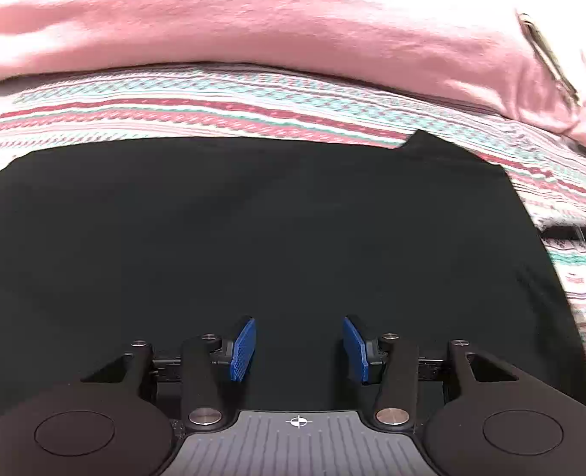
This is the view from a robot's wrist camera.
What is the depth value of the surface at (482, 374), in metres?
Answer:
0.076 metres
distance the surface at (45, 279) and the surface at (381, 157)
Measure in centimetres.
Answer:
27.1 centimetres
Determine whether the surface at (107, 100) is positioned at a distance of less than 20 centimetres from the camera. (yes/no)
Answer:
no
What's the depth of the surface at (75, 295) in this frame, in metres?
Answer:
0.157 metres
